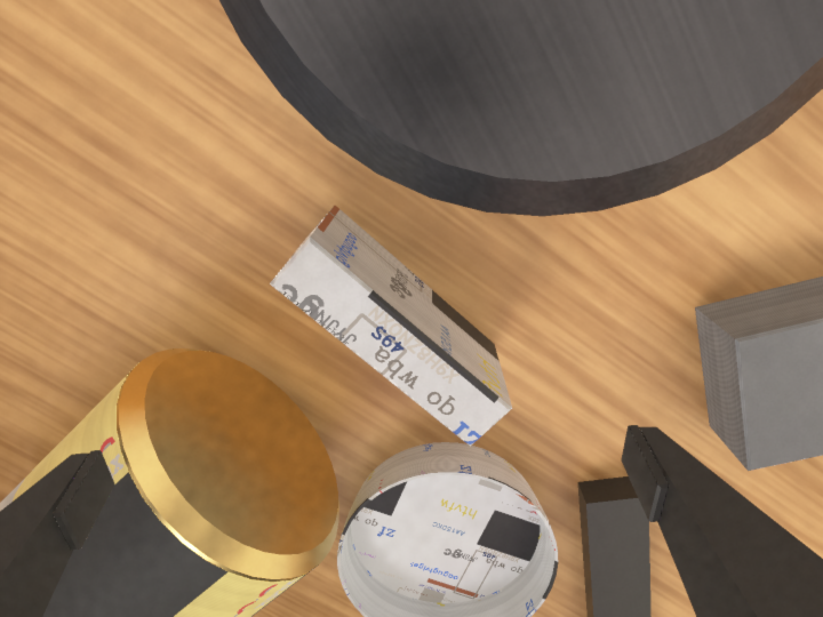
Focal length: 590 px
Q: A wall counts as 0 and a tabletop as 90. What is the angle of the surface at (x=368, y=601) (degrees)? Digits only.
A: 6
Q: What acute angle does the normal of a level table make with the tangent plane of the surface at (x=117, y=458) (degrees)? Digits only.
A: 49
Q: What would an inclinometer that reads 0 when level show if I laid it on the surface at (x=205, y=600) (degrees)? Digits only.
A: 21
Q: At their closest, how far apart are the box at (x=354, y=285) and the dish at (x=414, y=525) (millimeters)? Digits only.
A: 24
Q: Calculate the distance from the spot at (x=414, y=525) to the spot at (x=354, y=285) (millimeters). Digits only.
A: 111
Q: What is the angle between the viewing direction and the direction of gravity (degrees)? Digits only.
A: 20
